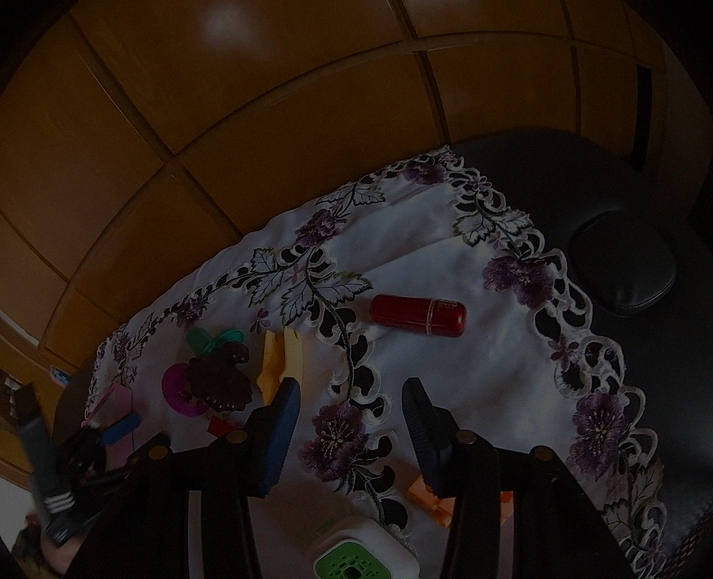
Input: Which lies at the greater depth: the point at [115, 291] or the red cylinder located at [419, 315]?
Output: point at [115, 291]
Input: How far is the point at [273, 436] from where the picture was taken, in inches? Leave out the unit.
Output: 3.2
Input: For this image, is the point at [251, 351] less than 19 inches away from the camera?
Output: yes
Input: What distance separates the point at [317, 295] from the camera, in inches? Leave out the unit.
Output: 10.2
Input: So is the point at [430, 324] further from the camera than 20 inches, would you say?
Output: no
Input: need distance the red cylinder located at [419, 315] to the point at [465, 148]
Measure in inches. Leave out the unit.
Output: 11.0
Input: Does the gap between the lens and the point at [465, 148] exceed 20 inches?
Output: no
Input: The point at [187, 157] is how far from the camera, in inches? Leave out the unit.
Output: 11.7
